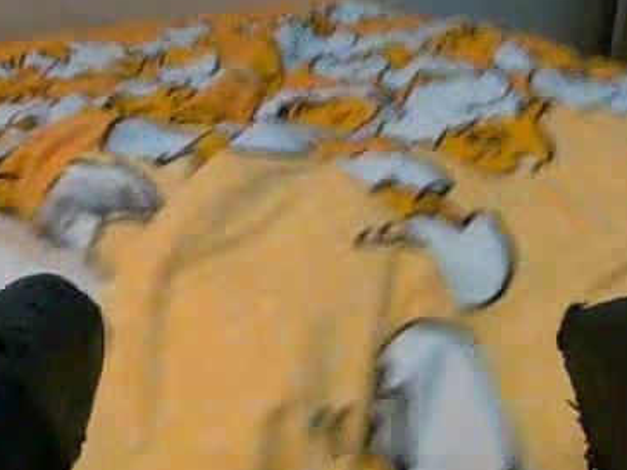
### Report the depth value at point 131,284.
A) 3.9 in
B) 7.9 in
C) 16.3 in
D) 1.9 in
C

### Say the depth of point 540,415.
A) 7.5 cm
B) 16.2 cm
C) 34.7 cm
C

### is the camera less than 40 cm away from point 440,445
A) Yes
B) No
A

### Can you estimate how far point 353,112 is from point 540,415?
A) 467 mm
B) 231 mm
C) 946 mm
A

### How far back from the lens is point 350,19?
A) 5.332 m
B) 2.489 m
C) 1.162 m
C

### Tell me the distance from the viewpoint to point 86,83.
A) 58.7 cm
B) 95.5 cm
B

